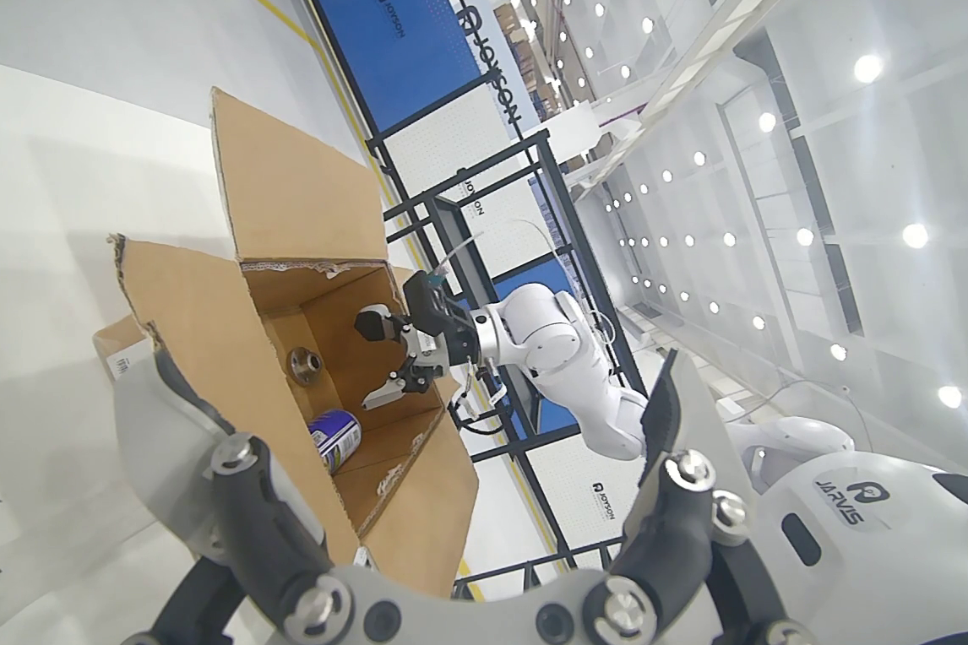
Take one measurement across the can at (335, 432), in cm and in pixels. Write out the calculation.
True size ≈ 6.2 cm
Opposite edges: (325, 412), (348, 456)
Apparent size = √((348 − 325)² + (456 − 412)²) = 50 px
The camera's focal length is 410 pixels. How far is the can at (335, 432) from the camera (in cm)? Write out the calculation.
Depth = focal length × true size ÷ apparent size = 410 × 6.2 ÷ 50 = 50.8 cm
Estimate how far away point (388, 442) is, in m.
0.52
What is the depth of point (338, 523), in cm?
28.3
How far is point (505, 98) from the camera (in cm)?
307.4
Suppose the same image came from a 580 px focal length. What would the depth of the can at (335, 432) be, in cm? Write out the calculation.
Depth = focal length × true size ÷ apparent size = 580 × 6.2 ÷ 50 = 71.9 cm
